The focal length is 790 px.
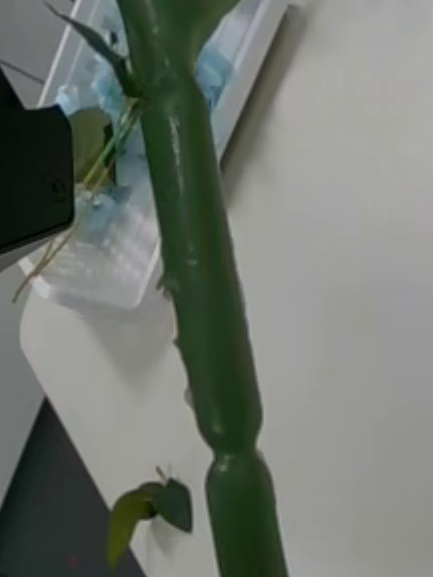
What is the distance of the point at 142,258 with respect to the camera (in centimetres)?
83.2

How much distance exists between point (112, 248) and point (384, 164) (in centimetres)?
40.2

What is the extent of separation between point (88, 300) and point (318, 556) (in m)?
0.332

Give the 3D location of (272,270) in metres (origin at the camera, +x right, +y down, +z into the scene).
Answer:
(0.047, -0.014, 0.654)

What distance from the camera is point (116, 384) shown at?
2.728 feet

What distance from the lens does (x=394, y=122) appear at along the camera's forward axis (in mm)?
577

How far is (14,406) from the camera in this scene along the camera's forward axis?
110.83 inches

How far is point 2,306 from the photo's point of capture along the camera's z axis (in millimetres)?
2649

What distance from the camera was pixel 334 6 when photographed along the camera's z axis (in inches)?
26.77

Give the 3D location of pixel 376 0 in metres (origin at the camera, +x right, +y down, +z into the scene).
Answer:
(0.128, -0.229, 0.632)

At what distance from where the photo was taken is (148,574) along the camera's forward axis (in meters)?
0.695

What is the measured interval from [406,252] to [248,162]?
238mm

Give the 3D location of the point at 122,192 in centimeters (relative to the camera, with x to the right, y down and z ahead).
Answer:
(-10.4, -10.6, 89.7)

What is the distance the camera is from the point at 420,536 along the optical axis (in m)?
0.460

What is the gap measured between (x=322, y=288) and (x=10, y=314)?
2.218 m

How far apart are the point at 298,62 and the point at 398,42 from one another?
12.4 centimetres

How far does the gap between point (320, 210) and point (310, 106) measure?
0.103 m

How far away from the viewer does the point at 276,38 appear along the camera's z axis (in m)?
0.744
